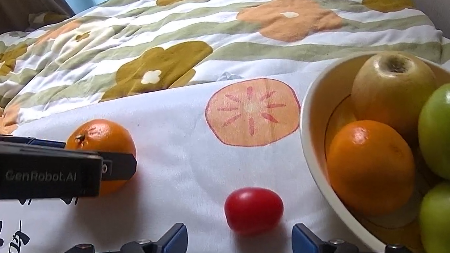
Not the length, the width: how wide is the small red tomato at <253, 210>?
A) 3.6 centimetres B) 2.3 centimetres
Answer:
A) 3.6 centimetres
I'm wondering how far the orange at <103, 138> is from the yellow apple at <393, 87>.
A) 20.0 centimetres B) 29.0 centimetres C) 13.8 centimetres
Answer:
A) 20.0 centimetres
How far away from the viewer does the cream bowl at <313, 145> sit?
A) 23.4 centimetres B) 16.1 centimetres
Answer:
B) 16.1 centimetres
